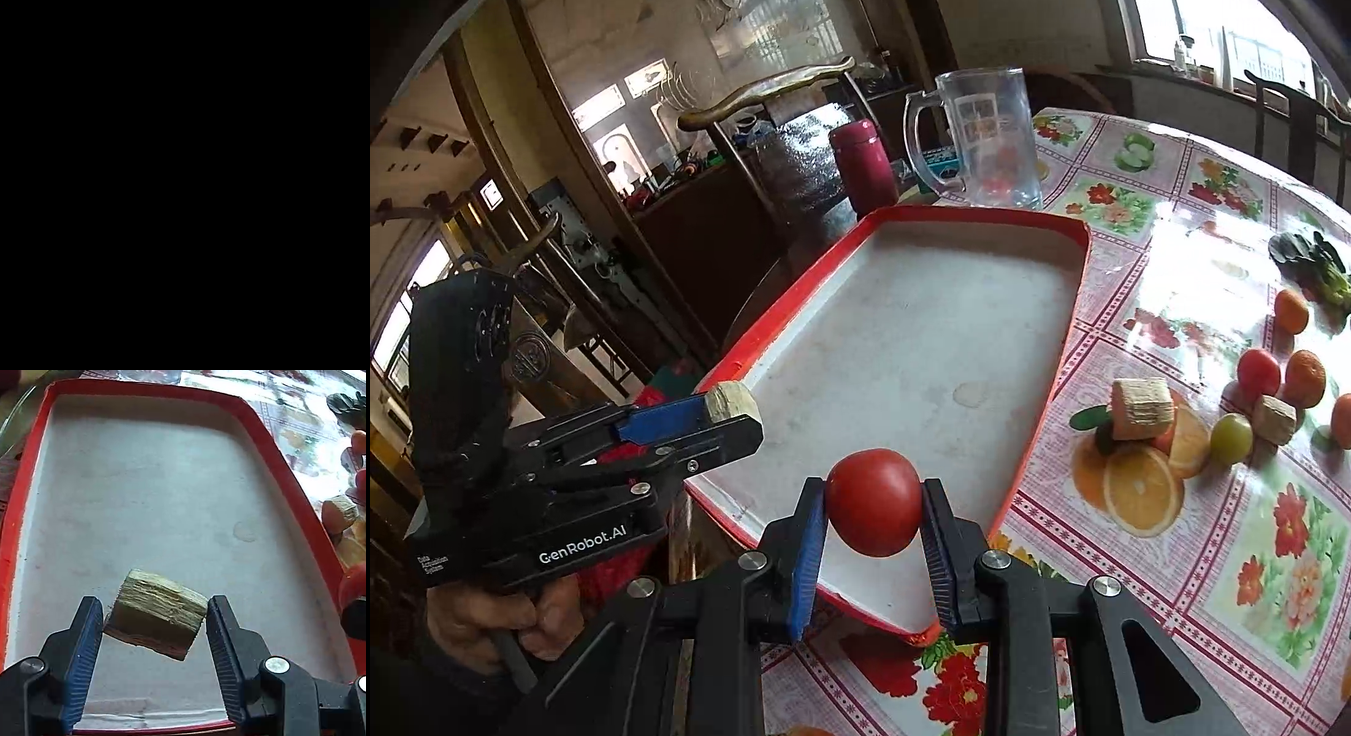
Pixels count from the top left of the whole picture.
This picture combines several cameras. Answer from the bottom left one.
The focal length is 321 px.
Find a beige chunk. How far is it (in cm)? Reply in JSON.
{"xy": [156, 620], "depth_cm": 11.1}
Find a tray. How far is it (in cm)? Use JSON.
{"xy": [285, 474], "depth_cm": 25.3}
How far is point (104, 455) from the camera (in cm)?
26.5
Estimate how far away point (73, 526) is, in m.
0.211
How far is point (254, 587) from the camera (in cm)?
19.9
